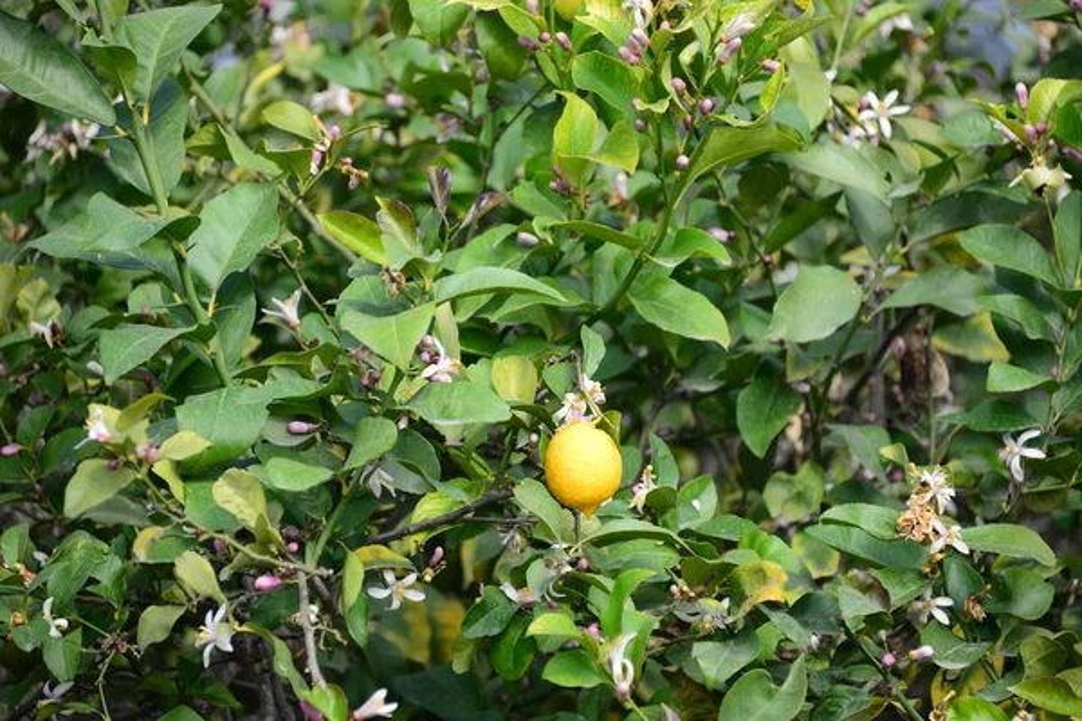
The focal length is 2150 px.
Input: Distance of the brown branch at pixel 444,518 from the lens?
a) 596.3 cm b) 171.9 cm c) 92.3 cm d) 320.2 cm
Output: b
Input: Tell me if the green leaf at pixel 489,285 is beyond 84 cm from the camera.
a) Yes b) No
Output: a
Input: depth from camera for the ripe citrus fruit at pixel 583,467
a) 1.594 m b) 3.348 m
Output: a
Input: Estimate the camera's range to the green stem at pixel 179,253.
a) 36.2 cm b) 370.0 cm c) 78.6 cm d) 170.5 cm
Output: d
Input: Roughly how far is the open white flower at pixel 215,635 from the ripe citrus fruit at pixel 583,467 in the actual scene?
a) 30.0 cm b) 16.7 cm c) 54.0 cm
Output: a
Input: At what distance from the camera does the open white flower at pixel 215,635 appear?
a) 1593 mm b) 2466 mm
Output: a
